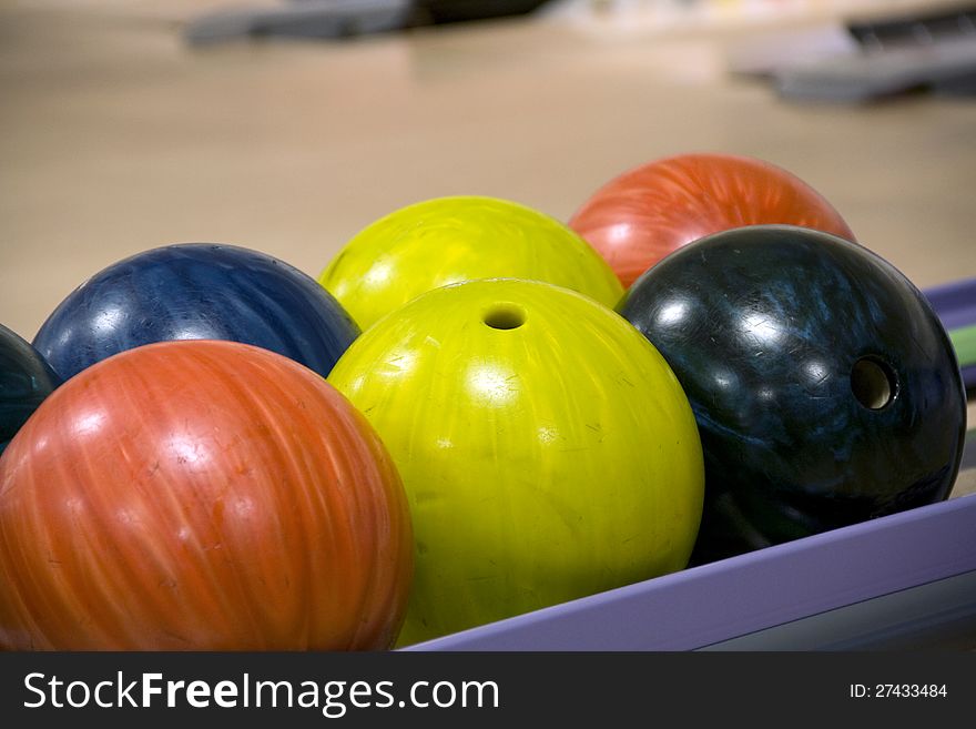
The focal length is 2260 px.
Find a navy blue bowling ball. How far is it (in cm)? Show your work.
Position in the image: (804, 382)
Endpoints: (694, 242), (904, 508)
Apparent size = √((904 − 694)² + (508 − 242)²) = 339 px
Actual size ≈ 20.9 cm
Distance = focal length × actual size ÷ apparent size = 2260 × 20.9 ÷ 339 = 139.3 cm
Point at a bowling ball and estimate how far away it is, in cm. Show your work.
Position in the image: (526, 449)
Endpoints: (406, 306), (636, 579)
Apparent size = √((636 − 406)² + (579 − 306)²) = 357 px
Actual size ≈ 20.8 cm
Distance = focal length × actual size ÷ apparent size = 2260 × 20.8 ÷ 357 = 131.7 cm
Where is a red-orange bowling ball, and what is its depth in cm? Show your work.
Position in the image: (693, 206)
Endpoints: (569, 224), (815, 191)
Apparent size = √((815 − 569)² + (224 − 191)²) = 248 px
Actual size ≈ 18.4 cm
Distance = focal length × actual size ÷ apparent size = 2260 × 18.4 ÷ 248 = 167.7 cm
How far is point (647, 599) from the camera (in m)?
1.29
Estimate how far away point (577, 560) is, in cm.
131.4
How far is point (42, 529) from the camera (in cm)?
120.2
